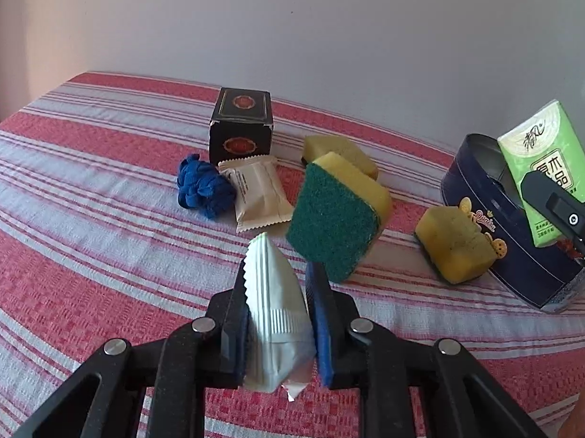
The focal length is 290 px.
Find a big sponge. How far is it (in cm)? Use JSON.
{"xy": [343, 208], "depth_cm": 16.1}
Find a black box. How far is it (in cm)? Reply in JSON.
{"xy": [242, 116], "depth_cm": 24.9}
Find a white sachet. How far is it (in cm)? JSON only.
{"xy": [279, 347], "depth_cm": 7.5}
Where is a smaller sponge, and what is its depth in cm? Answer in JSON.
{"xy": [454, 242], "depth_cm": 20.0}
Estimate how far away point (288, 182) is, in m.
0.265
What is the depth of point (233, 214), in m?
0.223
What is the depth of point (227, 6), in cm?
36.2
